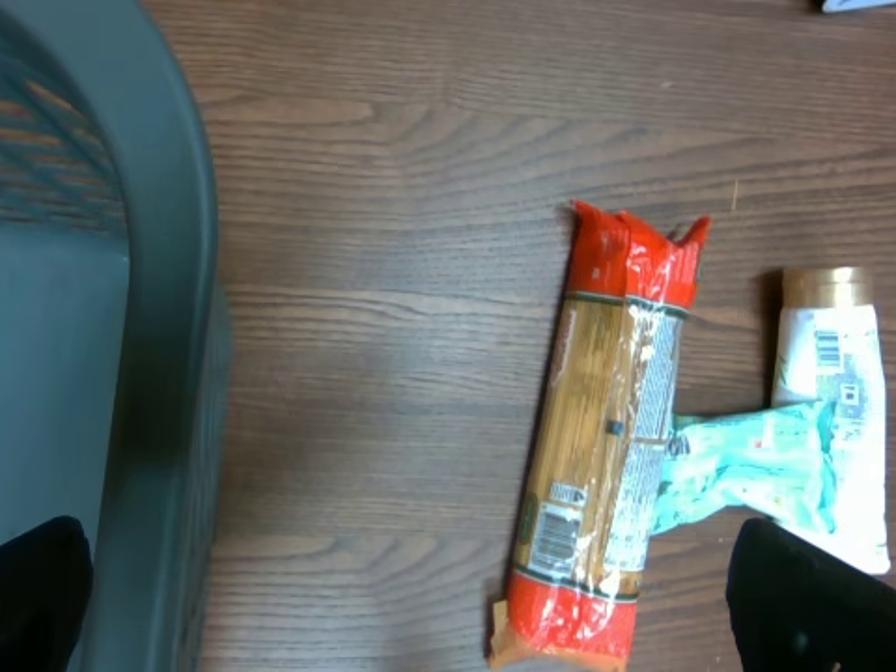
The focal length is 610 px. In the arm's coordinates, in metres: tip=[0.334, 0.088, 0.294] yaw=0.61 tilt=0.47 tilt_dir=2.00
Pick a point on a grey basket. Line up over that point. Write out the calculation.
Grey basket: at (10, 234)
Going straight down, the gripper lands at: (354, 391)
Gap right in the picture ≈ -0.208 m
Gap up in the picture ≈ 0.094 m
Picture right, in the arm's axes = (cos(yaw), sin(yaw)) = (cos(0.61), sin(0.61)) = (0.820, 0.573)
Picture up, in the arm's axes = (-sin(yaw), cos(yaw)) = (-0.573, 0.820)
Move = gap right · picture right + gap up · picture up = -0.208 · (0.820, 0.573) + 0.094 · (-0.573, 0.820) = (-0.224, -0.042) m
New position = tip + move = (0.334, 0.088) + (-0.224, -0.042) = (0.110, 0.046) m
Length of the move = √((-0.224)² + (-0.042)²) = 0.228 m
Lined up already (within 0.02 m)? 0.228 ≥ 0.02, so no
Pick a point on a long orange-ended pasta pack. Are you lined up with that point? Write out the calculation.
Long orange-ended pasta pack: at (566, 615)
Going straight down, the gripper lands at: (354, 391)
Gap right in the picture ≈ 0.133 m
Gap up in the picture ≈ -0.137 m
Picture right, in the arm's axes = (cos(yaw), sin(yaw)) = (cos(0.61), sin(0.61)) = (0.820, 0.573)
Picture up, in the arm's axes = (-sin(yaw), cos(yaw)) = (-0.573, 0.820)
Move = gap right · picture right + gap up · picture up = 0.133 · (0.820, 0.573) + (-0.137) · (-0.573, 0.820) = (0.188, -0.036) m
New position = tip + move = (0.334, 0.088) + (0.188, -0.036) = (0.522, 0.052) m
Length of the move = √(0.188² + (-0.036)²) = 0.191 m
Lined up (within 0.02 m)? 0.191 ≥ 0.02, so no
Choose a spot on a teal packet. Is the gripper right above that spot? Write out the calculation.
Teal packet: at (747, 460)
Going straight down, the gripper lands at: (354, 391)
Gap right in the picture ≈ 0.252 m
Gap up in the picture ≈ -0.041 m
Picture right, in the arm's axes = (cos(yaw), sin(yaw)) = (cos(0.61), sin(0.61)) = (0.820, 0.573)
Picture up, in the arm's axes = (-sin(yaw), cos(yaw)) = (-0.573, 0.820)
Move = gap right · picture right + gap up · picture up = 0.252 · (0.820, 0.573) + (-0.041) · (-0.573, 0.820) = (0.230, 0.111) m
New position = tip + move = (0.334, 0.088) + (0.230, 0.111) = (0.564, 0.199) m
Length of the move = √(0.230² + 0.111²) = 0.255 m
Lined up (within 0.02 m)? 0.255 ≥ 0.02, so no
